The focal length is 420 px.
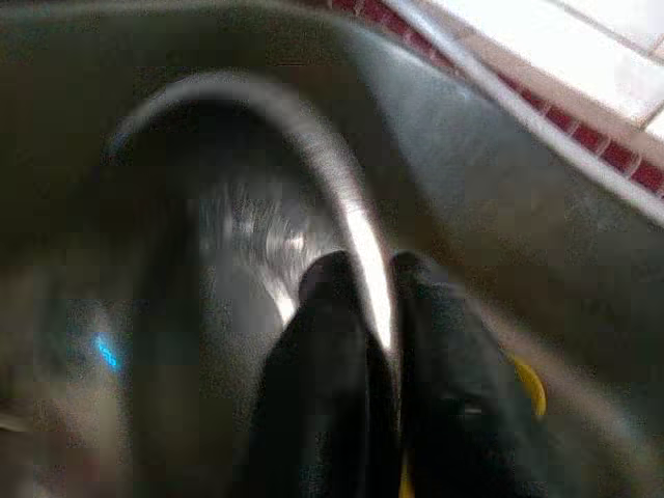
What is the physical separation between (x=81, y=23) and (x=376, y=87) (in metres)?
0.166

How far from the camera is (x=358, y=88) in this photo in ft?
0.895

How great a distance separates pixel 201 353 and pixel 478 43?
0.291 metres

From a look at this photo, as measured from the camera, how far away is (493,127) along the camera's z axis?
0.244 meters

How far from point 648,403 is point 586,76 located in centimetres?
22.4

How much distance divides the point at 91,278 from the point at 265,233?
0.081 metres

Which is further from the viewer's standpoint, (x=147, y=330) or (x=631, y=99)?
(x=631, y=99)

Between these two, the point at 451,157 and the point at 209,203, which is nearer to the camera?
the point at 209,203

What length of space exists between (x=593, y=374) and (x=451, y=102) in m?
0.210

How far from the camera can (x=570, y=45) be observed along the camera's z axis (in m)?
0.284

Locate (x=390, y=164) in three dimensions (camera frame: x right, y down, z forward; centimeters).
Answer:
(4.3, -5.4, 28.9)

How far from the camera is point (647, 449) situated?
26.7 cm

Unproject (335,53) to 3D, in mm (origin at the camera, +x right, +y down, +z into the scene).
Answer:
(4, -121, 265)

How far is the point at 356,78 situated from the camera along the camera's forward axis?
0.887 feet

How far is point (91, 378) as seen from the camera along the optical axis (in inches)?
6.13

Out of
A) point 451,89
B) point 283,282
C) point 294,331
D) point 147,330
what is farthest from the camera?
point 451,89

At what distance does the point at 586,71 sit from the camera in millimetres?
285

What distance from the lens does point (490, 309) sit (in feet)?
1.000

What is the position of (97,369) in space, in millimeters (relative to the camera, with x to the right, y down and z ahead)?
(-88, 48, 155)

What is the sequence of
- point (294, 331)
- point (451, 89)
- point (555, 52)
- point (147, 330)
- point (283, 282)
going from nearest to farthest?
point (294, 331)
point (283, 282)
point (147, 330)
point (451, 89)
point (555, 52)

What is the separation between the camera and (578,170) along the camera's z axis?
23.0 centimetres

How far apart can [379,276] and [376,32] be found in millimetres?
232
